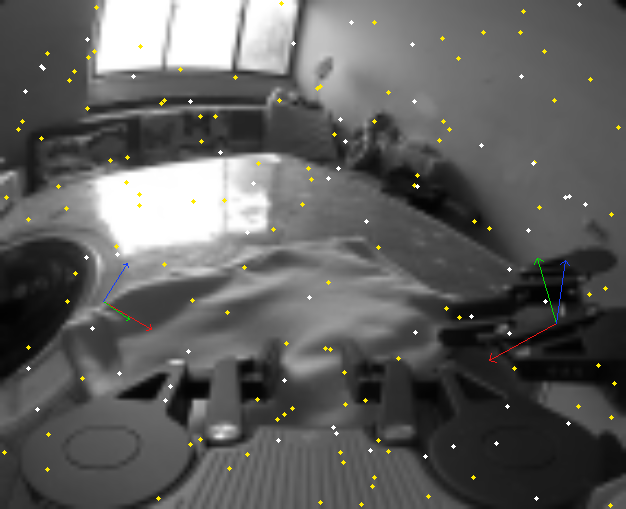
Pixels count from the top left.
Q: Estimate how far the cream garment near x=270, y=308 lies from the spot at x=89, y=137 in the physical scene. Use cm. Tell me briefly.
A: Estimated: 179.4 centimeters.
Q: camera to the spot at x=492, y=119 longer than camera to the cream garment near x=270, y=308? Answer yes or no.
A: yes
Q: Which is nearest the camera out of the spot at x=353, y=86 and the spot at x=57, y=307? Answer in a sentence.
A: The spot at x=57, y=307 is in front.
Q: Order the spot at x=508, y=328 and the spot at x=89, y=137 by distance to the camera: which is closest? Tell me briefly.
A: Should be the spot at x=508, y=328.
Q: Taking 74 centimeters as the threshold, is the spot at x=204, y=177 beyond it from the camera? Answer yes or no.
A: no
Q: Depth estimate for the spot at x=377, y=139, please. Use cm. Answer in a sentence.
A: I'd estimate 216.2 centimeters.
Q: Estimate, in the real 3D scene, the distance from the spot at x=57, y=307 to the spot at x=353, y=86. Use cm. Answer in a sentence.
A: I get 270.6 centimeters.
